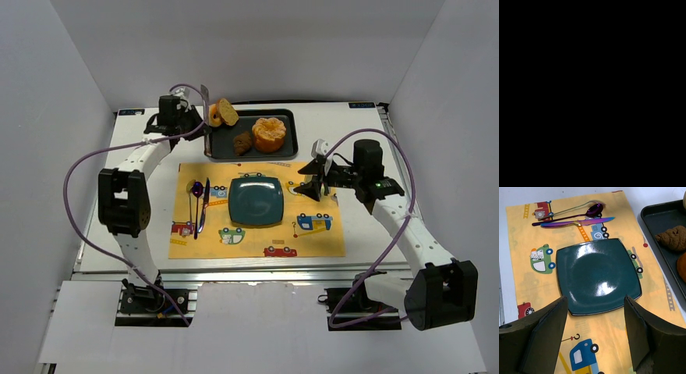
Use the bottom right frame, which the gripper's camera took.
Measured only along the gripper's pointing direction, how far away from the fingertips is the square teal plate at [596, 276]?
The square teal plate at [596, 276] is 16 cm ahead.

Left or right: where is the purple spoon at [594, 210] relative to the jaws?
Easy: left.

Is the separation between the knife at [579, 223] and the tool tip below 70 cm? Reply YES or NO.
YES.

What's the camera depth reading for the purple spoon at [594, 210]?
The depth is 44 cm.

